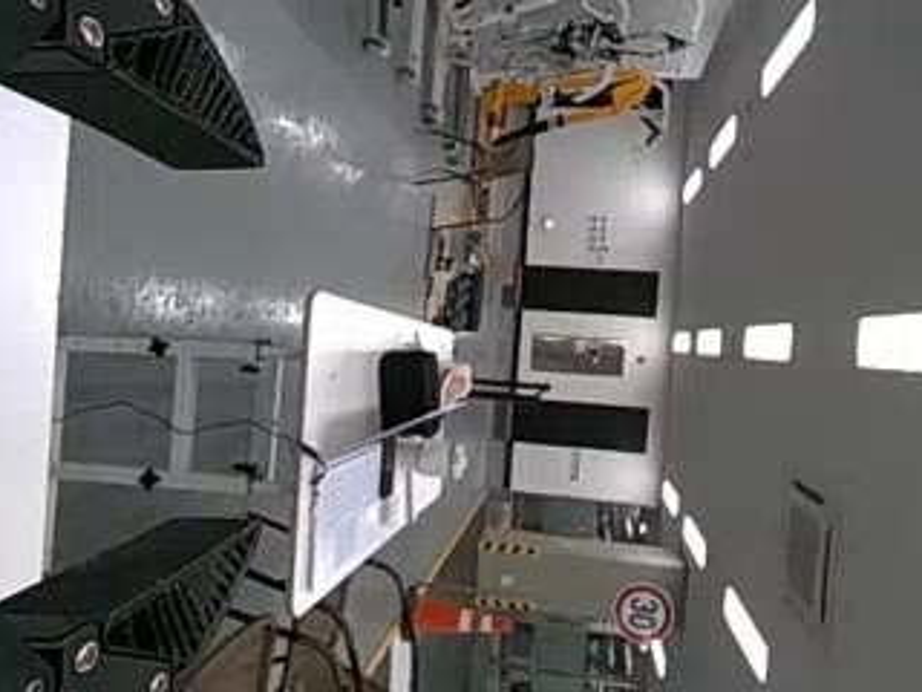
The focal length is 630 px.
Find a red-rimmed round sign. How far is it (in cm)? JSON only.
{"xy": [643, 612], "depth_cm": 460.0}
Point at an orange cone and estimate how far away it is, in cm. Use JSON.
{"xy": [442, 618], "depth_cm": 456.4}
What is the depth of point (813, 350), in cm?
416.1
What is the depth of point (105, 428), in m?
1.59
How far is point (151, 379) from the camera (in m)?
1.74
